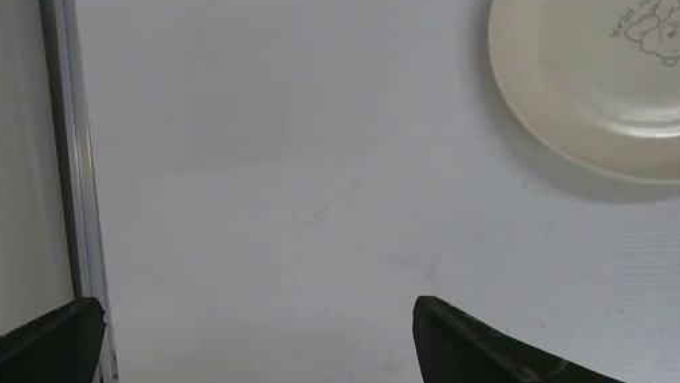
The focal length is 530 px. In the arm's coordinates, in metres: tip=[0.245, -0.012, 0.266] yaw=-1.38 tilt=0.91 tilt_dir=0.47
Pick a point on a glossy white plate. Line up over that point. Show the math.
Glossy white plate: pixel (593, 38)
Spot straight below the gripper: (381, 260)
Offset right in the picture: about 0.132 m
Offset up in the picture: about 0.137 m
Picture right, in the arm's axes = (cos(yaw), sin(yaw)) = (cos(-1.38), sin(-1.38)) = (0.190, -0.982)
Picture up, in the arm's axes = (-sin(yaw), cos(yaw)) = (0.982, 0.190)
Move = offset right * picture right + offset up * picture up = 0.132 * (0.190, -0.982) + 0.137 * (0.982, 0.190) = (0.160, -0.104) m
Goal = tip + move = (0.245, -0.012) + (0.160, -0.104) = (0.405, -0.116) m
Distance to move = sqrt(0.160^2 + (-0.104)^2) = 0.191 m
Already lined up (within 0.02 m)? 0.191 >= 0.02, so no
